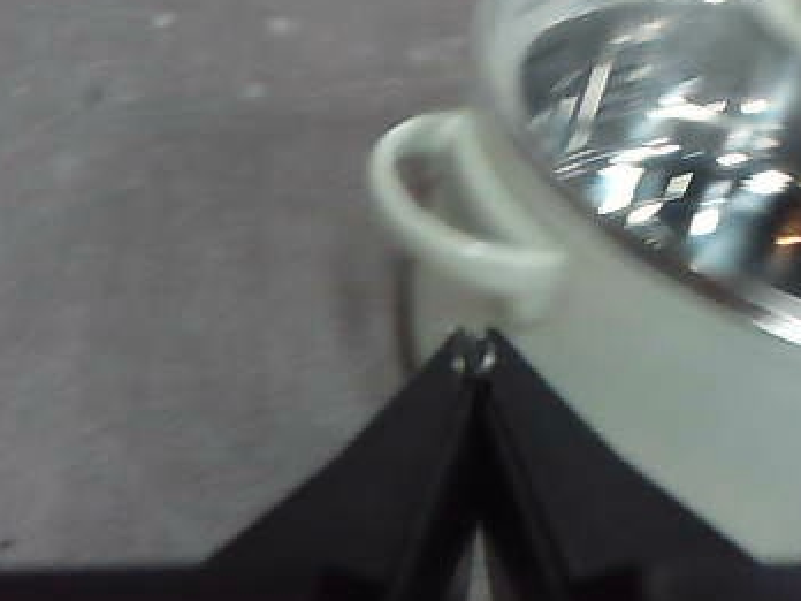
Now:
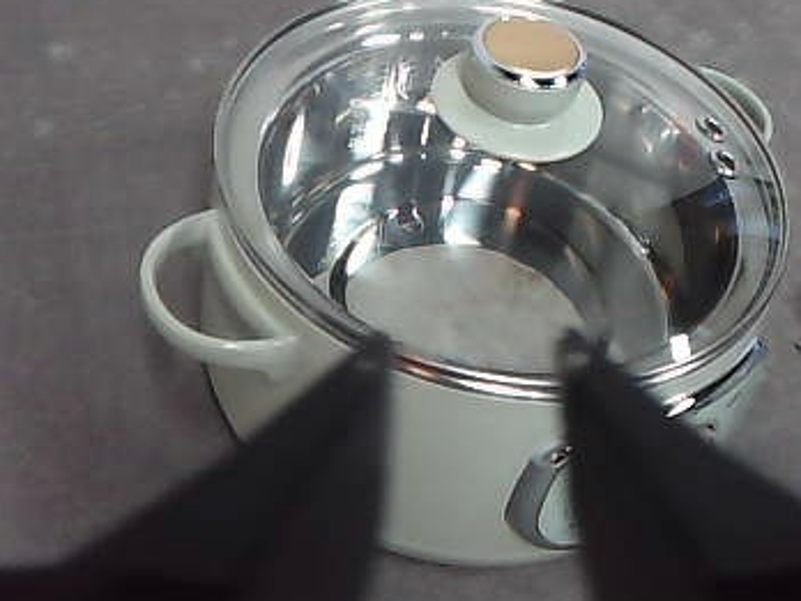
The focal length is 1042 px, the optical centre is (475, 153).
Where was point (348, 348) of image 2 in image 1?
[636, 274]
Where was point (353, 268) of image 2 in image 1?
hidden
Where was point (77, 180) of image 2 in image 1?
[281, 144]
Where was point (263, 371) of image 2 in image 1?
[509, 301]
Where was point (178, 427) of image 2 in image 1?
[365, 415]
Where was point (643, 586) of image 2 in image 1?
on the gripper
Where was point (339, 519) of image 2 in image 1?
on the gripper
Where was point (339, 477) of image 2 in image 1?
on the gripper
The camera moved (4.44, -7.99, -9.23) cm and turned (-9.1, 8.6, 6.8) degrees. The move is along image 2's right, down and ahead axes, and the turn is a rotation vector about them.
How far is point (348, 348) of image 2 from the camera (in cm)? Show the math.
In image 1: (636, 274)
Lens distortion: small
Without the rotation = (636, 274) rotated by (9.1, -8.6, -6.8) degrees = (481, 97)
Shift in y = 97 - 348 = -251 px
Pixels from centre = 97 - 153 = -56 px
Depth = (focal length * move down - pixels from centre * move ahead) / shift = (1042 * (-7.99) - (-56) * (-9.23)) / (-251) = (-8325.58 - 516.88) / (-251) = -8842.46 / (-251) = 35.2 cm
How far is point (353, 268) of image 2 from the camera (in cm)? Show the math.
In image 1: hidden, so can't triangulate
Depth ~ 49.8 cm
